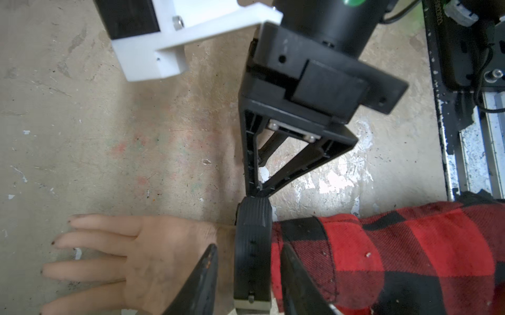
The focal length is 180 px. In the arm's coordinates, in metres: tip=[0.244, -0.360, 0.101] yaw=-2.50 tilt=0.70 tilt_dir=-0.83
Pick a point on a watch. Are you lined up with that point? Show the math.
Watch: at (252, 245)
Going straight down, the gripper lands at: (252, 248)
Gap right in the picture ≈ 0.001 m
Gap up in the picture ≈ 0.001 m
Picture right, in the arm's axes = (cos(yaw), sin(yaw)) = (cos(-2.50), sin(-2.50)) = (-0.801, -0.598)
Picture up, in the arm's axes = (-sin(yaw), cos(yaw)) = (0.598, -0.801)
Move = gap right × picture right + gap up × picture up = 0.001 × (-0.801, -0.598) + 0.001 × (0.598, -0.801) = (0.000, -0.001) m
New position = tip + move = (0.244, -0.360) + (0.000, -0.001) = (0.244, -0.361) m
Length of the move = √(0.000² + (-0.001)²) = 0.001 m
Lined up (within 0.02 m)? 0.001 < 0.02, so yes
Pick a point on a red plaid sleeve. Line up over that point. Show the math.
Red plaid sleeve: at (382, 258)
Going straight down, the gripper lands at: (252, 248)
Gap right in the picture ≈ 0.093 m
Gap up in the picture ≈ -0.013 m
Picture right, in the arm's axes = (cos(yaw), sin(yaw)) = (cos(-2.50), sin(-2.50)) = (-0.801, -0.598)
Picture up, in the arm's axes = (-sin(yaw), cos(yaw)) = (0.598, -0.801)
Move = gap right × picture right + gap up × picture up = 0.093 × (-0.801, -0.598) + (-0.013) × (0.598, -0.801) = (-0.082, -0.045) m
New position = tip + move = (0.244, -0.360) + (-0.082, -0.045) = (0.162, -0.405) m
Length of the move = √((-0.082)² + (-0.045)²) = 0.094 m
Already lined up (within 0.02 m)? 0.094 ≥ 0.02, so no
